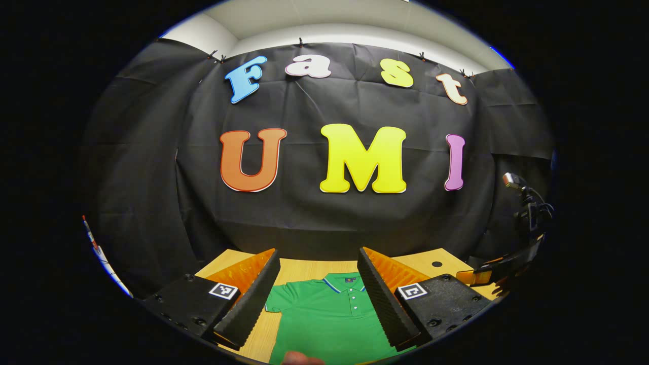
I want to know how far the surface at (419,97) is from the camera.
A. 22.2 inches
B. 38.9 inches
A
how far away is the surface at (337,90) from the camera in this shot
A. 23.4 inches
B. 45.3 inches
A
Does the surface at (329,208) sit beyond the 30 inches mark from the camera?
A. No
B. Yes
A
